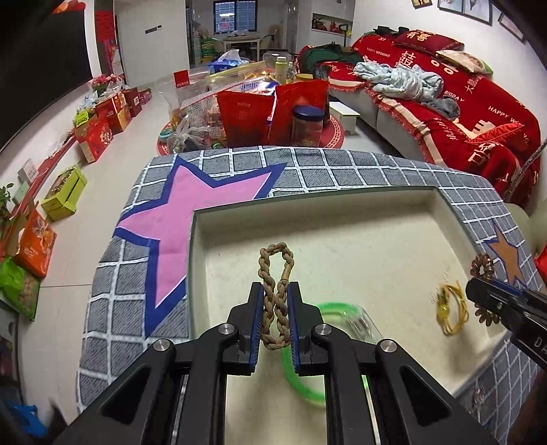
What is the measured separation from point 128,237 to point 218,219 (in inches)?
4.51

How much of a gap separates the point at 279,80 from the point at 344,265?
3.024 ft

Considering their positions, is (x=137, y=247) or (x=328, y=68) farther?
(x=328, y=68)

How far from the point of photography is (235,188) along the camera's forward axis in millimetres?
244

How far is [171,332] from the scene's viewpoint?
0.462 ft

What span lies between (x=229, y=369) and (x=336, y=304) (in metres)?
0.110

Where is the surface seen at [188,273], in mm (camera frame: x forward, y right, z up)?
(138, -62, -28)

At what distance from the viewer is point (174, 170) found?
0.256 metres

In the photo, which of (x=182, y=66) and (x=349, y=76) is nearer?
(x=349, y=76)

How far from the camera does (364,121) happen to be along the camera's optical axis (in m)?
1.509

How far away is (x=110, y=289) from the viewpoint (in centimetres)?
15.4

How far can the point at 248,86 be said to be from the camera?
2.113 feet

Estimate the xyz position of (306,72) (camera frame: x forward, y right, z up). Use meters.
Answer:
(1.905, 0.350, 1.878)

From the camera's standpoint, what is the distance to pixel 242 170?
0.261m

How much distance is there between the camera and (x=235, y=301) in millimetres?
160

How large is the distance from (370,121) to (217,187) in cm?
153.2

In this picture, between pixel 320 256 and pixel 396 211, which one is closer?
pixel 320 256

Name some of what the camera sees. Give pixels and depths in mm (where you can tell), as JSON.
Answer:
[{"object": "thin yellow bracelet", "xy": [451, 309]}, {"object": "cream tray", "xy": [342, 223], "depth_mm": 207}, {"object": "green bangle", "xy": [304, 376]}, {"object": "braided cord bracelet", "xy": [276, 274]}]
